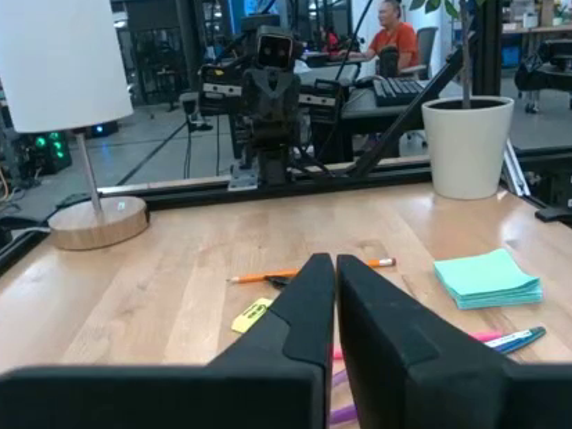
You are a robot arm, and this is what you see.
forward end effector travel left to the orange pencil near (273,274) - 346 mm
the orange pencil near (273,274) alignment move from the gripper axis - 35 mm to the left and 196 mm down
